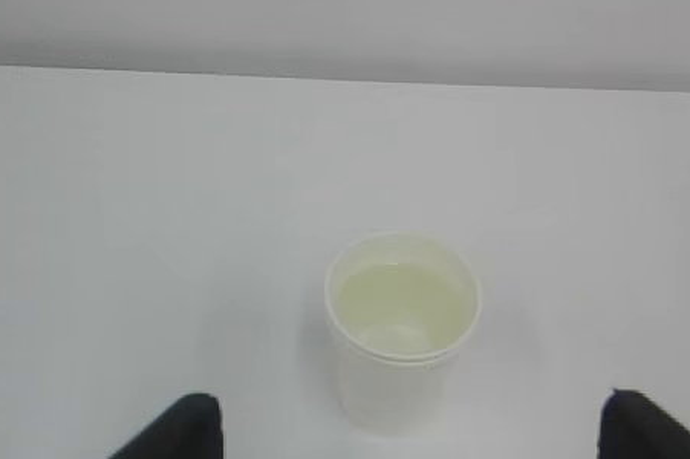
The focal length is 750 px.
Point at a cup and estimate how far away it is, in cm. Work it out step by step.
Location: (403, 297)
Endpoints: (394, 233), (419, 424)
Apparent size = sqrt((419 - 394)**2 + (424 - 233)**2) = 193 px
Physical size ~ 9.5 cm
Distance from the camera = focal length * physical size / apparent size = 750 * 9.5 / 193 = 36.9 cm
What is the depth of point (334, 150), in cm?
52.1
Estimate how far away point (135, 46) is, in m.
0.590
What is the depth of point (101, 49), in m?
0.592
